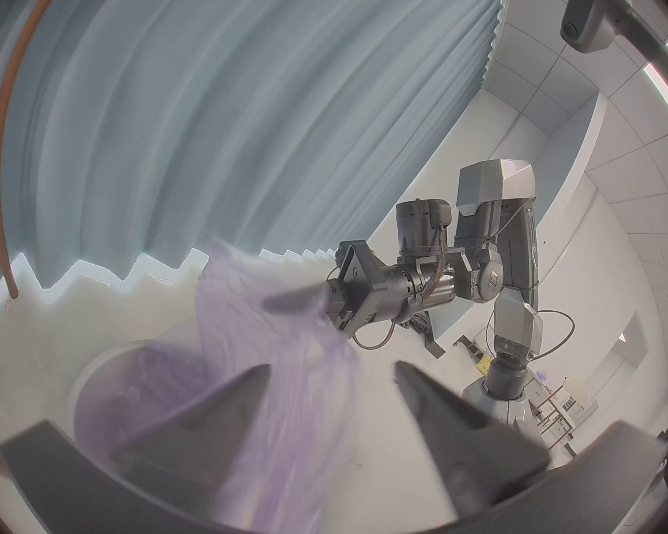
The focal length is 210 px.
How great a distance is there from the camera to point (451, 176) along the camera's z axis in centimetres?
207.2

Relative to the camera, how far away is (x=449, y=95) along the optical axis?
122.5 centimetres

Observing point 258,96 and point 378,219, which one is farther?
point 378,219

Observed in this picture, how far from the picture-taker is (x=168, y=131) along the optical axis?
29.8cm

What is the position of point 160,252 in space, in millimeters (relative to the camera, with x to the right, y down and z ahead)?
(-527, -41, 512)

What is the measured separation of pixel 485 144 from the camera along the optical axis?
72.82 inches

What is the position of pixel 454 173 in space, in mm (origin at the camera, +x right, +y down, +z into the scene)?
(1388, -1059, 2051)

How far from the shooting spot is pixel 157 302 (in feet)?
1.520

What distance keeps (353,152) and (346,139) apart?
0.407ft

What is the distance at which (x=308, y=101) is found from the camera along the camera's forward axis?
52.5 cm

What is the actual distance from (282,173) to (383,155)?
29.99 inches

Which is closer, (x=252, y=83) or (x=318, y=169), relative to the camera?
(x=252, y=83)

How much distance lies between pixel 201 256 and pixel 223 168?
39.8 centimetres

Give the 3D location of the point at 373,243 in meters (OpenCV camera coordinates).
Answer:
(0.483, -0.289, 2.502)

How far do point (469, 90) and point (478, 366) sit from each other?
2.986 metres

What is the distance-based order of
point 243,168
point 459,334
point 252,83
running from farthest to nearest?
point 459,334 → point 243,168 → point 252,83

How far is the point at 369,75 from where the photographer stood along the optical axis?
2.006ft

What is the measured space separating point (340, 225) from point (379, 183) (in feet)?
1.471

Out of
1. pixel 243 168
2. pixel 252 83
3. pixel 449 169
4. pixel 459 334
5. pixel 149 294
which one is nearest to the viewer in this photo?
pixel 252 83

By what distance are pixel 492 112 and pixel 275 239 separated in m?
2.849

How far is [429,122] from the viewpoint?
133.6 cm

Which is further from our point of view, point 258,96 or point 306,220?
point 306,220

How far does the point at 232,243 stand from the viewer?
703 mm
